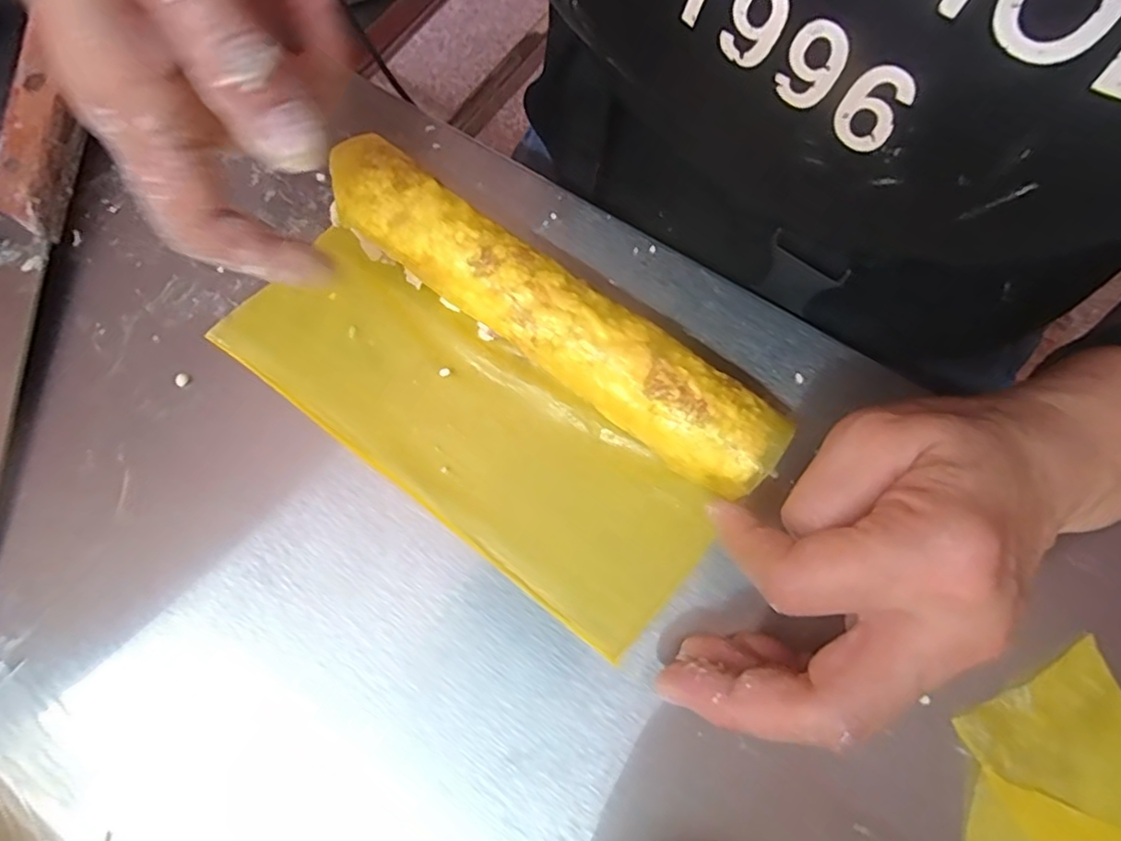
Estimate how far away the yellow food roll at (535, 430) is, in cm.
23.4
